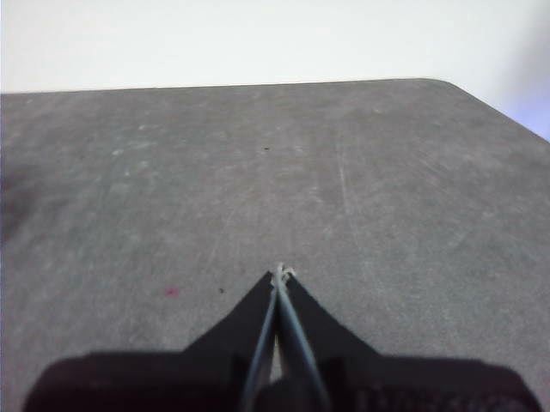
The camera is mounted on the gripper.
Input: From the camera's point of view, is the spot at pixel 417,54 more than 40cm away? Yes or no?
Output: yes
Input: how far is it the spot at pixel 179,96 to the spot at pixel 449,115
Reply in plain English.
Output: Best guess: 45.0cm.
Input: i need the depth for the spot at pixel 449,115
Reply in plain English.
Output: Depth: 60.8cm.
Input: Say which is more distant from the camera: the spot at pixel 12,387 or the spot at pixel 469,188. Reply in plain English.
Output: That would be the spot at pixel 469,188.
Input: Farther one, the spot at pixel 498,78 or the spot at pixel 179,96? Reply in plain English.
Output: The more distant is the spot at pixel 498,78.
